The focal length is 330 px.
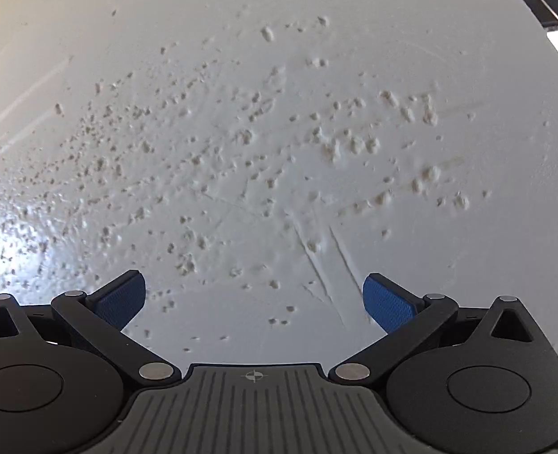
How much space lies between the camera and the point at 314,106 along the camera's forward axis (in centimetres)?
38.6

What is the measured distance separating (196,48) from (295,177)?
10.13 inches

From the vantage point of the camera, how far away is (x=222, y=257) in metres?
0.393

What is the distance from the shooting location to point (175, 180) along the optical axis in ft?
1.373

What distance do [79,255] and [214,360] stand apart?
26.4 centimetres

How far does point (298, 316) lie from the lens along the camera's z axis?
0.363 meters

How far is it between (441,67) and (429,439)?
42.9cm

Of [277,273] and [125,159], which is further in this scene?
[125,159]

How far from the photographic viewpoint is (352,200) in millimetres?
365

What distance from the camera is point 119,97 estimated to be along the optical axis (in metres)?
0.462

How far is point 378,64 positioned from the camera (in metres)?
0.372

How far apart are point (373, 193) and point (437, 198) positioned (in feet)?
0.247

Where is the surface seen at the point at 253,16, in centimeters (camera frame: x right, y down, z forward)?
(-3.4, -30.9, 42.0)

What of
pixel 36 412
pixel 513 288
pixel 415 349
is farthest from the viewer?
pixel 513 288

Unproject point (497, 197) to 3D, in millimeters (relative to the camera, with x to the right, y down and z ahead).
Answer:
(253, -28, 325)

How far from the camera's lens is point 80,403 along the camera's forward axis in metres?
0.045

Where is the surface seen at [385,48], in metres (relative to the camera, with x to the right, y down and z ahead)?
(0.141, -0.227, 0.372)

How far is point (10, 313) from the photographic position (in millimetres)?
66

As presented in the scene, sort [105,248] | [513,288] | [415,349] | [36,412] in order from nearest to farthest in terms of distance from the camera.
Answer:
[36,412] → [415,349] → [513,288] → [105,248]

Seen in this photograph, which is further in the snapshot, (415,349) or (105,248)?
(105,248)

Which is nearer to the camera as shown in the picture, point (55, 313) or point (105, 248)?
point (55, 313)

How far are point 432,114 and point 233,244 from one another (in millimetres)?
284

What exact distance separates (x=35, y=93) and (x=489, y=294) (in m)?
0.866
